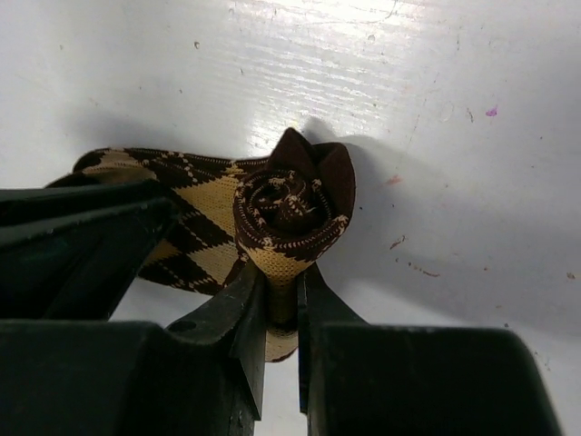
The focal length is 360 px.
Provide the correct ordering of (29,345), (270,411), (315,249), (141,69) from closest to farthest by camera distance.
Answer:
(29,345) < (315,249) < (141,69) < (270,411)

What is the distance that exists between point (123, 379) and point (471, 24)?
0.441ft

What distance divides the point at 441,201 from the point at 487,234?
0.021 m

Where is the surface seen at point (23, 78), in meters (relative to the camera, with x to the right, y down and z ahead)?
(-0.162, -0.081, 0.208)

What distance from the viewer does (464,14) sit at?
11.5cm

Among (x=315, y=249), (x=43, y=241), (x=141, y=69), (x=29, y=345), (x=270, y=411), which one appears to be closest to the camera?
(x=29, y=345)

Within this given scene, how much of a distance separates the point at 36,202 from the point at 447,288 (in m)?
0.182

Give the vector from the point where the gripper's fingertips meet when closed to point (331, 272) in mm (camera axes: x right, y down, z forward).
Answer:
(22, 8, 21)

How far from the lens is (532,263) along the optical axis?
0.133m

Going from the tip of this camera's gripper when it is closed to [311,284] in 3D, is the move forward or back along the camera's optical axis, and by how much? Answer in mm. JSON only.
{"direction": "back", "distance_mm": 45}

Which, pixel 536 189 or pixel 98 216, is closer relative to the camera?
pixel 536 189

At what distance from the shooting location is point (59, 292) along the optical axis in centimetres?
14.4

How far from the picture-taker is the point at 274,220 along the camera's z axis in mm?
123

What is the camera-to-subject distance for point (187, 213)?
0.593ft

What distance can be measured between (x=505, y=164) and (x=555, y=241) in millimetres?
34

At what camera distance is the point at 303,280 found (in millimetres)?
108

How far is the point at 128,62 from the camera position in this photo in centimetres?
17.4

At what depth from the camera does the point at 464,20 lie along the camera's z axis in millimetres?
115

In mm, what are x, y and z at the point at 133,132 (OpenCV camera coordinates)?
(-87, -45, 189)

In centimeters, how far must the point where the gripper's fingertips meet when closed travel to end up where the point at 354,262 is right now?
3.5

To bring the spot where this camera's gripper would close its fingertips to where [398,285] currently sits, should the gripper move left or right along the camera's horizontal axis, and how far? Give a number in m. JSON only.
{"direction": "right", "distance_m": 0.050}

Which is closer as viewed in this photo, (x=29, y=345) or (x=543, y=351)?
(x=29, y=345)

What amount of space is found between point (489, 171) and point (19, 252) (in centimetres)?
17.5

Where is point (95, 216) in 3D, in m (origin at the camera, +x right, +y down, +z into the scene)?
(-0.085, 0.000, 0.149)

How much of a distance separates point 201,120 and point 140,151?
0.040m

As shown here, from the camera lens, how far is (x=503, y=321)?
0.146 metres
